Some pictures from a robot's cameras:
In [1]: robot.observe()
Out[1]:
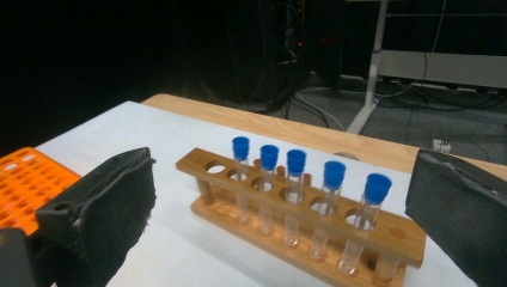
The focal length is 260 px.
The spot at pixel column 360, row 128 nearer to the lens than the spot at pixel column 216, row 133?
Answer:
no
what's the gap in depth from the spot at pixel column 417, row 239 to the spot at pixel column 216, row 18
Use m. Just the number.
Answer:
1.28
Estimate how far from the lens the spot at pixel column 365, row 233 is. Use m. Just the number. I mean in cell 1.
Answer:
0.19
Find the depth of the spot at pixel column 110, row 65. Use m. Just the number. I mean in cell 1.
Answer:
1.23
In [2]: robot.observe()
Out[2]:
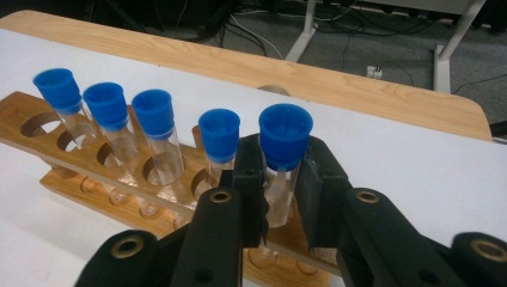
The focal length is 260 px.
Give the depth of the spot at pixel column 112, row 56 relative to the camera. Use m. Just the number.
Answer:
0.36
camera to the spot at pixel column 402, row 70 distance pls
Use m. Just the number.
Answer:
1.38
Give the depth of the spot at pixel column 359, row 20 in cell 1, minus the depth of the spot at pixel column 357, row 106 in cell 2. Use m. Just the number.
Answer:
1.56
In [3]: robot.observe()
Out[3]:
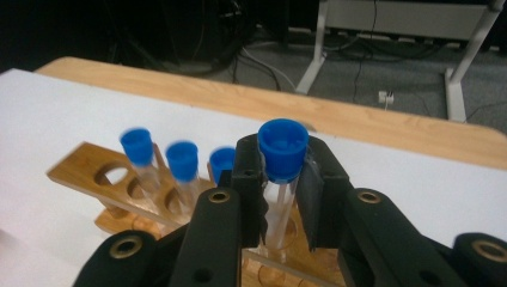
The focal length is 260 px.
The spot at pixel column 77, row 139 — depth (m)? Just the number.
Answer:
0.34
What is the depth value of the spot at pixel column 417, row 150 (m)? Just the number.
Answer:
0.31
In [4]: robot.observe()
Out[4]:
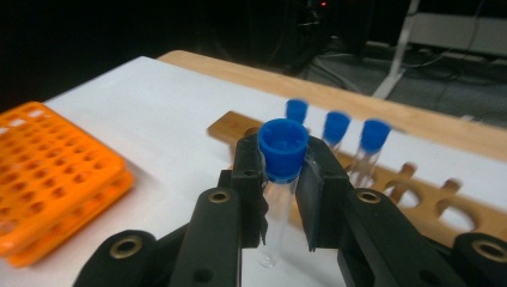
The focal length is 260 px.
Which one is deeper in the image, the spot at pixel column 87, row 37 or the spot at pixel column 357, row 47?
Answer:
spot at pixel column 357, row 47
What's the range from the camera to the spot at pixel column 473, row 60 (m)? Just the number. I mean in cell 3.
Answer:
1.60
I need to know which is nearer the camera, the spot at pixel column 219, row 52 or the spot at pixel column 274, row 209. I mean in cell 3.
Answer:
spot at pixel column 274, row 209
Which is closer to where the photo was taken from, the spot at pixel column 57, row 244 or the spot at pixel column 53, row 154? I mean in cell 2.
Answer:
spot at pixel column 53, row 154
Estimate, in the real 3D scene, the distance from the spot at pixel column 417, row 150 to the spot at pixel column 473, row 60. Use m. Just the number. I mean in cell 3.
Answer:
1.82
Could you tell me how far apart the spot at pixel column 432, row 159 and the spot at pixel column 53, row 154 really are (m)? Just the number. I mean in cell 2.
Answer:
0.30
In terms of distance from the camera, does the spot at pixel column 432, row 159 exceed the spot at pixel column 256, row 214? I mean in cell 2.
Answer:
yes
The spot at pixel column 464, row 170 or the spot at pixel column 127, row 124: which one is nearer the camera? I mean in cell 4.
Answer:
spot at pixel column 464, row 170
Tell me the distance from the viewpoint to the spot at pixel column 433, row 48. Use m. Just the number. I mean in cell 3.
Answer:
1.73
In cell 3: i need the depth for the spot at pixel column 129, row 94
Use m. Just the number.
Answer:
0.40
